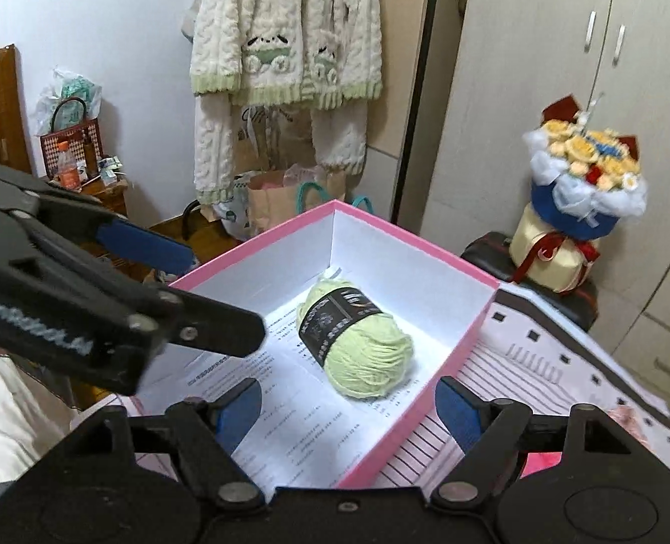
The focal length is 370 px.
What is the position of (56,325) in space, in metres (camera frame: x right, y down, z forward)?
(-0.065, 0.011, 0.069)

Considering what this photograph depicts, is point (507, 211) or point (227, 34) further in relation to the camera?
point (507, 211)

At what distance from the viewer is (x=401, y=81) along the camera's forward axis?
1069 millimetres

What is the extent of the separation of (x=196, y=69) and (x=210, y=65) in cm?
4.2

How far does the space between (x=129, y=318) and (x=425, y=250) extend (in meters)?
0.317

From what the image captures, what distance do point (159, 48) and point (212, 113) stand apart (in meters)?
0.618

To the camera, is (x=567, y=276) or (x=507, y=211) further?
(x=507, y=211)

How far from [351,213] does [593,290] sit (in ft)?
2.367

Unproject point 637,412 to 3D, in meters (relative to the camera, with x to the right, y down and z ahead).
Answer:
(0.405, 0.178, 0.349)

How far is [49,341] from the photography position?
0.224 ft

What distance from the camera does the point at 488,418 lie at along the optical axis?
0.095 meters

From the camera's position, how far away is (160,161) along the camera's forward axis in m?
1.432

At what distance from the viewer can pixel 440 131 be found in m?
1.104

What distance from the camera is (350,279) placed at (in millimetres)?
459

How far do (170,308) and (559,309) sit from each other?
31.57 inches

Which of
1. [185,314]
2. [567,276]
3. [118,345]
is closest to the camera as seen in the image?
[118,345]

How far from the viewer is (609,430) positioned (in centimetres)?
6.4

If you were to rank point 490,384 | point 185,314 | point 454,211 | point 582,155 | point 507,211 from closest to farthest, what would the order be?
point 185,314, point 490,384, point 582,155, point 507,211, point 454,211

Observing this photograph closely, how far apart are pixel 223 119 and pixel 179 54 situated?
62.7 centimetres

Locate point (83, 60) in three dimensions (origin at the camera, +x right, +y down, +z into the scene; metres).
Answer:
(-0.909, -0.786, 0.959)

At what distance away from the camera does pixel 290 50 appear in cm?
84.7

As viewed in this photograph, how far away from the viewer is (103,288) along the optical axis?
84 mm

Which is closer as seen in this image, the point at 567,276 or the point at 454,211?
the point at 567,276
